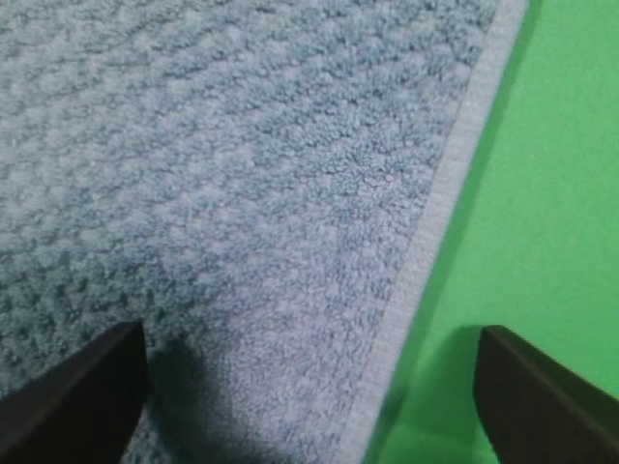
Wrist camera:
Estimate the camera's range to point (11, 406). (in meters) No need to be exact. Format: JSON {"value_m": 0.08}
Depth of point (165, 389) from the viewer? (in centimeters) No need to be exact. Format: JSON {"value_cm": 14}
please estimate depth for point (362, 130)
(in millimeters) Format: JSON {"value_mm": 127}
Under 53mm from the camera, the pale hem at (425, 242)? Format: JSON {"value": false}
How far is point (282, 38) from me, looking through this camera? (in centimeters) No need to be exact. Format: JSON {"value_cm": 13}
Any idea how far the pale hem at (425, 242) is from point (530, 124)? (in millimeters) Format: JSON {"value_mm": 41}
